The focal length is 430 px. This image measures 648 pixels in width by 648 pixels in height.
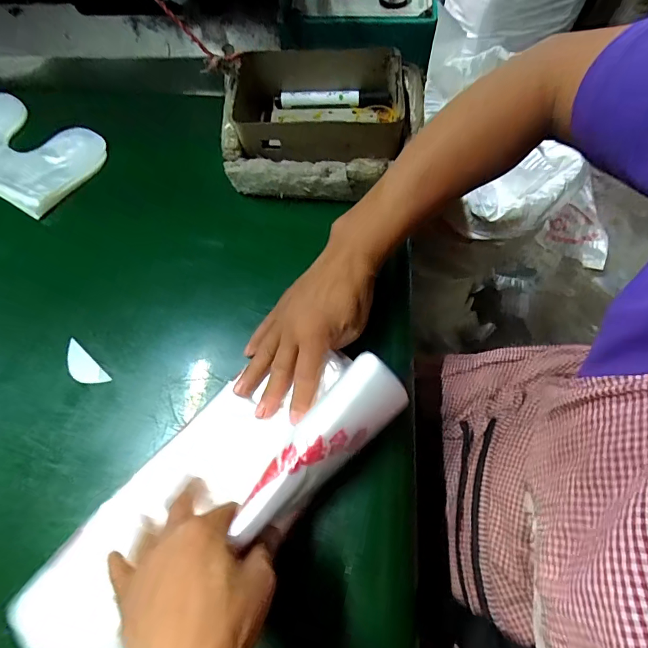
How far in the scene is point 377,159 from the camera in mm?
420

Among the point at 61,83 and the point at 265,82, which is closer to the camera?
the point at 265,82

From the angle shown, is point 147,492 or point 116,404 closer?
point 147,492

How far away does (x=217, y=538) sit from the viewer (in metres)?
0.265

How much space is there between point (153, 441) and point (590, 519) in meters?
0.330

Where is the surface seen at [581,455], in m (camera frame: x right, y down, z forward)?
(0.147, 0.074, 0.243)

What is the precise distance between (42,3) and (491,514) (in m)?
0.694

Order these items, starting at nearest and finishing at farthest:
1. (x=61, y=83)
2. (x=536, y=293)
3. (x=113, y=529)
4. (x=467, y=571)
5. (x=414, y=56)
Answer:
1. (x=113, y=529)
2. (x=467, y=571)
3. (x=414, y=56)
4. (x=61, y=83)
5. (x=536, y=293)

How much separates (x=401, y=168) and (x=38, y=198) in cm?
39.1

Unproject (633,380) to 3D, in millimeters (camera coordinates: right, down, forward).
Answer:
(164, 30, 223)

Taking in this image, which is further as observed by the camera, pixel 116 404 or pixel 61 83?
pixel 61 83

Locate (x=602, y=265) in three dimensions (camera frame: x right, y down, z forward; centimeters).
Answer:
(74.5, -15.7, 111.7)

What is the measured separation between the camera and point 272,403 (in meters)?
0.376

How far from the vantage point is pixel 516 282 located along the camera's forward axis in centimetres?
113.0

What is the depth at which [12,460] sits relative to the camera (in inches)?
15.10

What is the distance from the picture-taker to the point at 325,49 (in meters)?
0.445

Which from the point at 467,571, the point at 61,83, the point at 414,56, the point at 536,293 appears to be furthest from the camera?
the point at 536,293

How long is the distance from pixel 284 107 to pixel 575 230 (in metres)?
1.019

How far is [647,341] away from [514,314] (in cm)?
92.0

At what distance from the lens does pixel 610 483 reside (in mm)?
222

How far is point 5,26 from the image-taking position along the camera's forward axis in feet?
1.607

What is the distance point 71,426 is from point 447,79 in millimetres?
740

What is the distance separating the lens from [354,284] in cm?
34.8
